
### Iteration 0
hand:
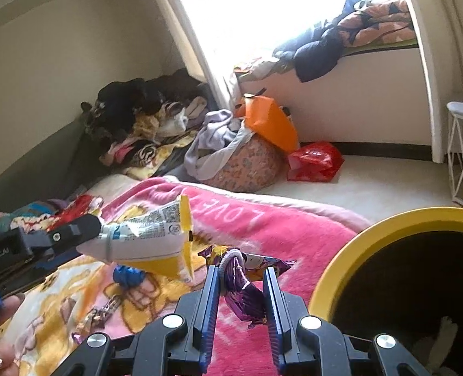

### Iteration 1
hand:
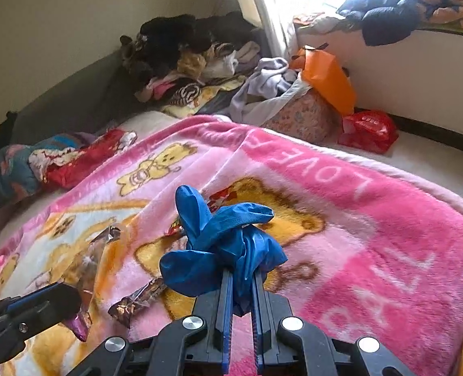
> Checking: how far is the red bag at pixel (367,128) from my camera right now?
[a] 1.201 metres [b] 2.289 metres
a
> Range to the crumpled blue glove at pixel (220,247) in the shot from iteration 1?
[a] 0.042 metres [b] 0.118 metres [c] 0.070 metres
b
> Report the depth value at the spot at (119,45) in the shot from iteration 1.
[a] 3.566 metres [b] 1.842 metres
b
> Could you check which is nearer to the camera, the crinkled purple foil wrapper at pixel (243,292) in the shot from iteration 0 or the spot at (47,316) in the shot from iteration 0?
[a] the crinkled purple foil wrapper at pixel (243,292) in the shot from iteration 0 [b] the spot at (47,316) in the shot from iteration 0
a
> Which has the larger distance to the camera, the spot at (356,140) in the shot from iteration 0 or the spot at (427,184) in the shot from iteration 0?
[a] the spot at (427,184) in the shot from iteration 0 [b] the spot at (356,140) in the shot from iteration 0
b
